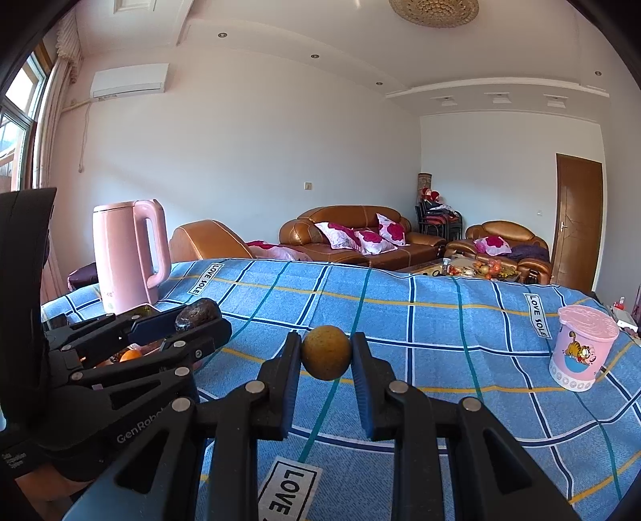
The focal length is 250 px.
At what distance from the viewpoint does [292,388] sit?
89 mm

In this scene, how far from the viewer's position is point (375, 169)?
3.39 metres

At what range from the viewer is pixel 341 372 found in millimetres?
109

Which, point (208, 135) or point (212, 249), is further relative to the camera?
point (208, 135)

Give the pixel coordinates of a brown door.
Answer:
(577,220)

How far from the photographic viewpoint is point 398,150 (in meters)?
3.62

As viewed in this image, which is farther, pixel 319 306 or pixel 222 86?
pixel 222 86

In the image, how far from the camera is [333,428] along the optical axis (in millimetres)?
184

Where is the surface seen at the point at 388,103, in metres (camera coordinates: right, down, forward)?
(1.087, -2.881, 3.272)

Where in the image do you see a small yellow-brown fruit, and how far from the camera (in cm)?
(327, 353), 10.7 cm

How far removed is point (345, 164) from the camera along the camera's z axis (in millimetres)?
3038

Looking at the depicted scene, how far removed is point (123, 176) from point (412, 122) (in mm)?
4532

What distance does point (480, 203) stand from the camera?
3.34 meters

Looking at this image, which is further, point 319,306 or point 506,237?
point 506,237

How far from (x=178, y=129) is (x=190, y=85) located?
1.685ft

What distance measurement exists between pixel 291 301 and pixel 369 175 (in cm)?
339.0

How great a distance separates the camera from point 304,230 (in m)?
2.50

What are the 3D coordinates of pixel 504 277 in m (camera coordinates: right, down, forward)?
(1.431, 0.016, 1.565)

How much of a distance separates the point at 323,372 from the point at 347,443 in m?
0.11
